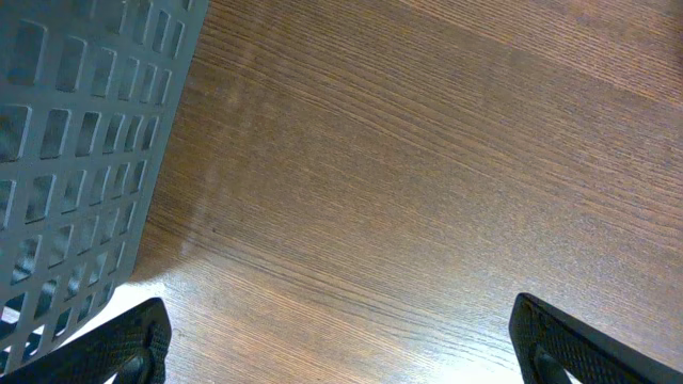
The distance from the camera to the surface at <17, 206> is 18.2 cm.
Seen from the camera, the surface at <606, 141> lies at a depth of 29.2 cm.
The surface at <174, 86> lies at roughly 30.0 cm from the camera.
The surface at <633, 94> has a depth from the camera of 28.5 cm.
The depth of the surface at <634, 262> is 30.2 cm.
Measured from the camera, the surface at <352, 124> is 30.9 cm away.
